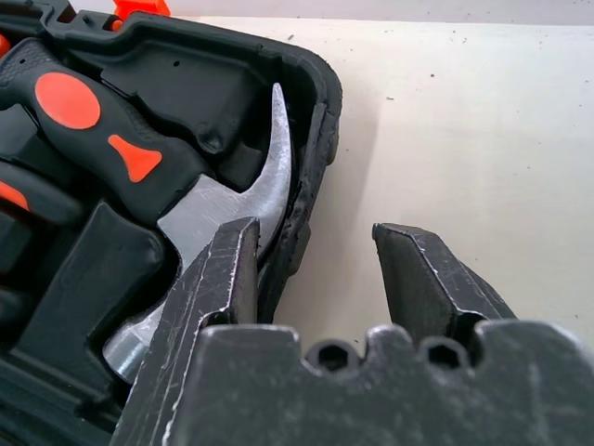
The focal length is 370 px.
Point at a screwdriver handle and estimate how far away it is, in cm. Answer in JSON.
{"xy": [97, 130], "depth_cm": 13.2}
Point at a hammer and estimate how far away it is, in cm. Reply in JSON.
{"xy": [160, 177], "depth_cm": 12.5}
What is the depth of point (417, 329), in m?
0.074
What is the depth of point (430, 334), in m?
0.069
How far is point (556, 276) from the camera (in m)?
0.116
